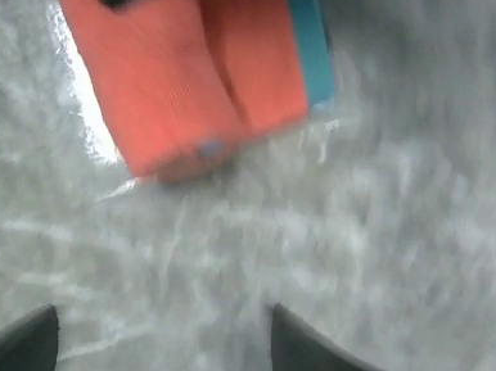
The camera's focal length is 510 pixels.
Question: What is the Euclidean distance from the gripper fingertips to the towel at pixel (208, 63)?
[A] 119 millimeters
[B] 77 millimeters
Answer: [A]

